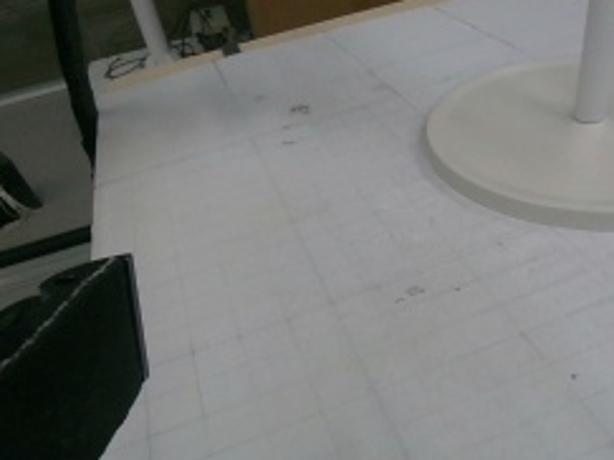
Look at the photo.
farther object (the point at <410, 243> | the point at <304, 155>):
the point at <304, 155>
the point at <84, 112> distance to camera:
50.1 centimeters
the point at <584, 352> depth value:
22.1 centimeters
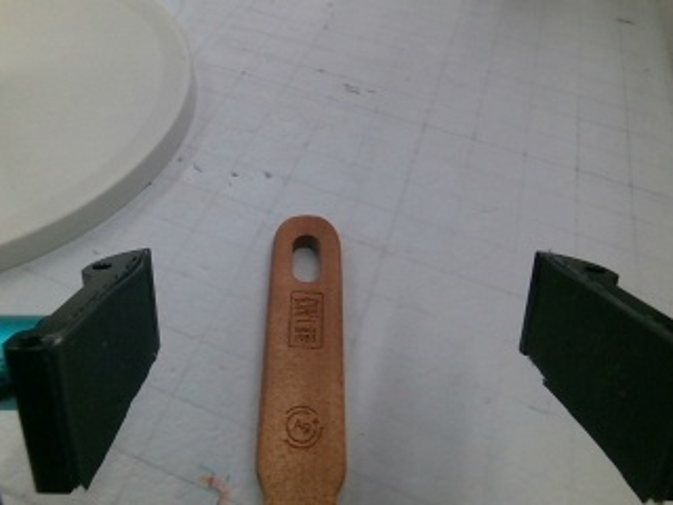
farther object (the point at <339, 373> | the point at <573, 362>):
the point at <339, 373>
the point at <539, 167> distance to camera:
21.6 centimeters
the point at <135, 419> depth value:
13.1 centimeters
